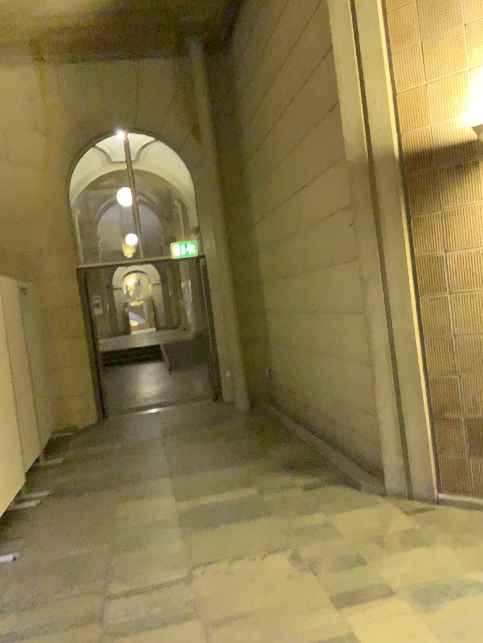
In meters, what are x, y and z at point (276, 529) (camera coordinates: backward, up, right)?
(-3.32, -1.33, 0.22)

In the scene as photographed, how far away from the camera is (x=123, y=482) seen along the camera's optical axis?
4.58 meters

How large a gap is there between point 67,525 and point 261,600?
1.80 meters

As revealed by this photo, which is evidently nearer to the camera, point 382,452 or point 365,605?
point 365,605

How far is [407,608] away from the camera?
2377 millimetres

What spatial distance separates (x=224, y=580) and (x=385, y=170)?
101 inches

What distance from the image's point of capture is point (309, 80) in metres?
4.57

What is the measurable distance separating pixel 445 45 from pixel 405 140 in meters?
0.56

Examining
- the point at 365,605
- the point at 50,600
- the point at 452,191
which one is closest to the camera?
the point at 365,605

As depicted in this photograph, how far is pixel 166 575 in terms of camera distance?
2918 mm

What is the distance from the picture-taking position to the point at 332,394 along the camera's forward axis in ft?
16.0

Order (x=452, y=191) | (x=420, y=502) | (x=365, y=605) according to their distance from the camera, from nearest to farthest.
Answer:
1. (x=365, y=605)
2. (x=452, y=191)
3. (x=420, y=502)

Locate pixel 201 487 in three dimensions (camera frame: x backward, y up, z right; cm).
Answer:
(-427, -138, -31)

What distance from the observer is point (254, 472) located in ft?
14.8

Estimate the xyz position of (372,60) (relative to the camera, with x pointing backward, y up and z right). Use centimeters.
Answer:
(-336, 159, 83)

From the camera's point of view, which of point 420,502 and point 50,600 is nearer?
point 50,600

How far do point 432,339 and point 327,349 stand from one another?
1.62 m

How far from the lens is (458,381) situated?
3256 millimetres

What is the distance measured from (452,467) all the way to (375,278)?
1277 millimetres

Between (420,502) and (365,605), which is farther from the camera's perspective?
(420,502)

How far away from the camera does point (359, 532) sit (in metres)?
3.15

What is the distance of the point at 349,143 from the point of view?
351 centimetres

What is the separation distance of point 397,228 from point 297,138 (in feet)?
6.49
